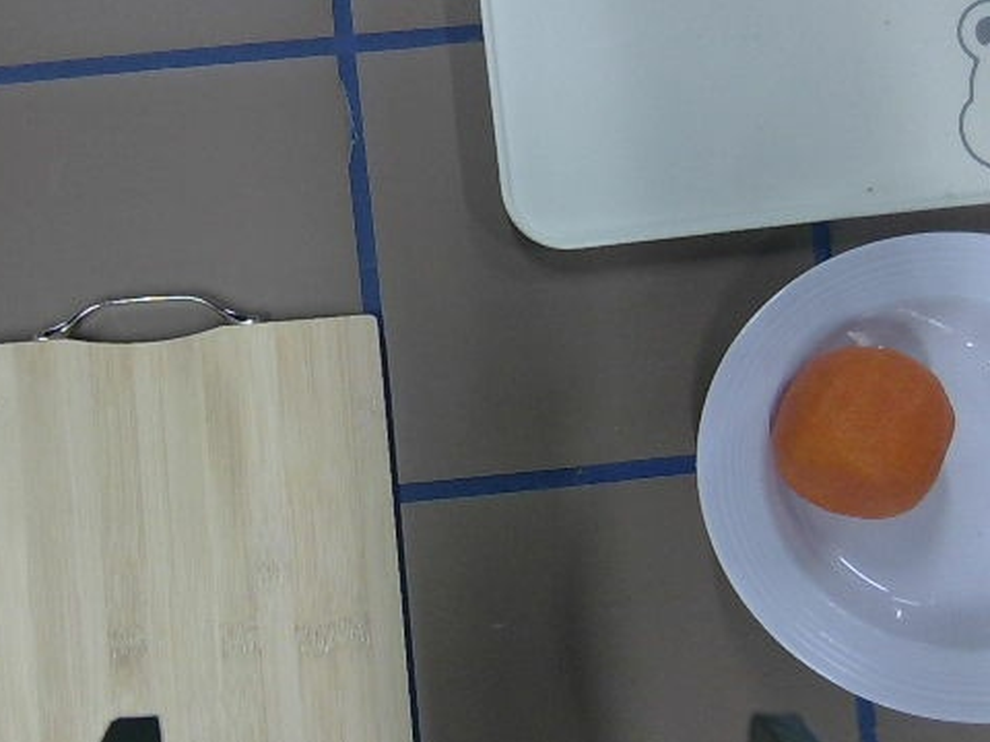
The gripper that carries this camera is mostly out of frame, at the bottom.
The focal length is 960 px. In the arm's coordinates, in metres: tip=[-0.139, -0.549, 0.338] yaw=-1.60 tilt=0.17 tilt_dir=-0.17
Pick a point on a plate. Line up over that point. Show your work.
Plate: pixel (906, 609)
Where the gripper would land: (388, 546)
Gap right in the picture: about 0.274 m
Gap up in the picture: about -0.041 m
Picture right, in the arm's axes = (cos(yaw), sin(yaw)) = (cos(-1.60), sin(-1.60)) = (-0.029, -1.000)
Picture up, in the arm's axes = (-sin(yaw), cos(yaw)) = (1.000, -0.029)
Move = gap right * picture right + gap up * picture up = 0.274 * (-0.029, -1.000) + (-0.041) * (1.000, -0.029) = (-0.049, -0.273) m
Goal = tip + move = (-0.139, -0.549) + (-0.049, -0.273) = (-0.188, -0.822) m
Length of the move = sqrt((-0.049)^2 + (-0.273)^2) = 0.277 m
Already lined up (within 0.02 m)? 0.277 >= 0.02, so no
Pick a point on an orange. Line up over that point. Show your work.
Orange: pixel (865, 419)
Where the gripper would land: (388, 546)
Gap right in the picture: about 0.230 m
Gap up in the picture: about 0.059 m
Picture right, in the arm's axes = (cos(yaw), sin(yaw)) = (cos(-1.60), sin(-1.60)) = (-0.029, -1.000)
Picture up, in the arm's axes = (-sin(yaw), cos(yaw)) = (1.000, -0.029)
Move = gap right * picture right + gap up * picture up = 0.230 * (-0.029, -1.000) + 0.059 * (1.000, -0.029) = (0.052, -0.232) m
Goal = tip + move = (-0.139, -0.549) + (0.052, -0.232) = (-0.087, -0.781) m
Length of the move = sqrt(0.052^2 + (-0.232)^2) = 0.238 m
Already lined up (within 0.02 m)? 0.238 >= 0.02, so no
